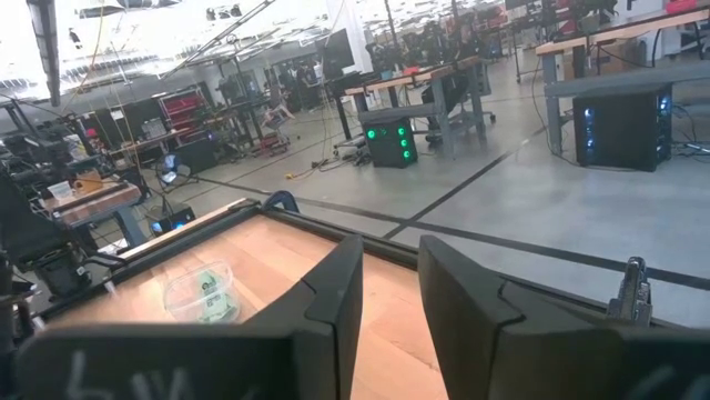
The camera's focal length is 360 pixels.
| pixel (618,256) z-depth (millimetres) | 1623 |
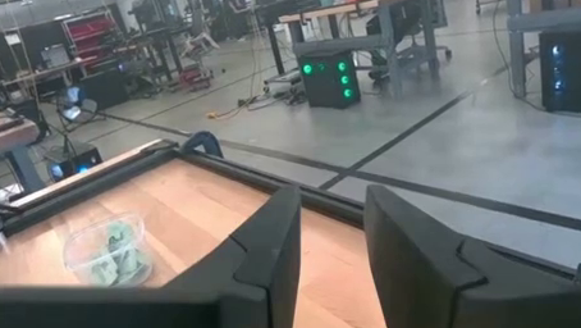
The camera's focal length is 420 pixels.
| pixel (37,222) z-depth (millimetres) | 685 |
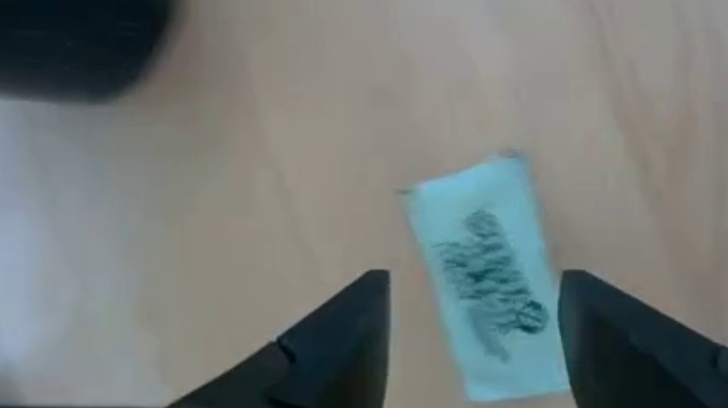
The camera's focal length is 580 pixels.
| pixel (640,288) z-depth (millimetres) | 142 |
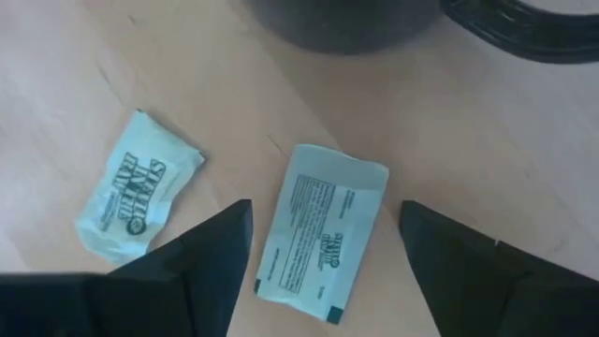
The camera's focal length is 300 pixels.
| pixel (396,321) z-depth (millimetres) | 108 |
